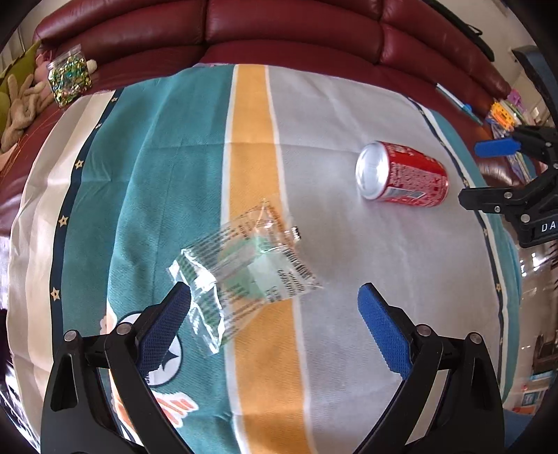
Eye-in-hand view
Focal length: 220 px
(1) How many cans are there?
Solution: There is one can.
(2) The striped cloth located at column 348, row 104: less than 69 cm from camera? Reply YES or NO.
Solution: YES.
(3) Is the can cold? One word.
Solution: Unknown
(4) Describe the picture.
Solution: A crumpled, clear plastic wrapper and a red can lie on a striped cloth in front of a dark red leather sofa, with black gripper fingers at the edges.
(5) How far are the spot at column 206, row 182 and the striped cloth located at column 348, row 104 from each other in centimeters? Just the number.
Solution: 24.8
